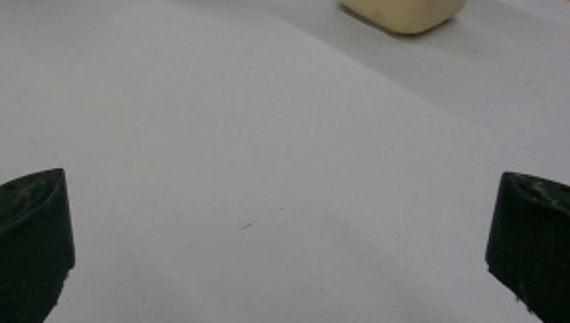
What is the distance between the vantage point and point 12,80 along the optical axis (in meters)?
0.247

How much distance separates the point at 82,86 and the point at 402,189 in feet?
0.630

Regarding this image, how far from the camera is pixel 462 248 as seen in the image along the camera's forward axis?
0.194 metres

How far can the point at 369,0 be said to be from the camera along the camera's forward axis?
321 millimetres

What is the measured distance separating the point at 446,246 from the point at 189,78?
17.3cm

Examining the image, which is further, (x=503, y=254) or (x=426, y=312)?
(x=426, y=312)

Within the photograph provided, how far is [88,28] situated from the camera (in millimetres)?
299

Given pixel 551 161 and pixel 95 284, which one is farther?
pixel 551 161

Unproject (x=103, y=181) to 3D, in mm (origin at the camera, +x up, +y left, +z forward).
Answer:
(-9, 87, 198)

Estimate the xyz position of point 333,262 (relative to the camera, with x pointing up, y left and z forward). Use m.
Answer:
(-0.042, -0.020, 0.181)

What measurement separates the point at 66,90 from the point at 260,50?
13.0 cm

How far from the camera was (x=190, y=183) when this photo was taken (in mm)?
204

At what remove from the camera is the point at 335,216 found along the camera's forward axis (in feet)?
0.652

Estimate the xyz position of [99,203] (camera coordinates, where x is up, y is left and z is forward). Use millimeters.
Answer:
(-19, 84, 189)

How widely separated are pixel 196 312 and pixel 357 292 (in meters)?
0.063

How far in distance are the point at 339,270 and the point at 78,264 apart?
0.106 meters

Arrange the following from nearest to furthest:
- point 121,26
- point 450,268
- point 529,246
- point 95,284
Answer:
1. point 529,246
2. point 95,284
3. point 450,268
4. point 121,26

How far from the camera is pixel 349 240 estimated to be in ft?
0.625

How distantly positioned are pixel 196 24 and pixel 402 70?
15.1 cm

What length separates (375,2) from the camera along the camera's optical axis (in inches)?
12.53

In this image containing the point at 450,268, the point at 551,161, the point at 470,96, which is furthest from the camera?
the point at 470,96

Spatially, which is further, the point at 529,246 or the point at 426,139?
the point at 426,139

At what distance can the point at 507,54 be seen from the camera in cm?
32.4
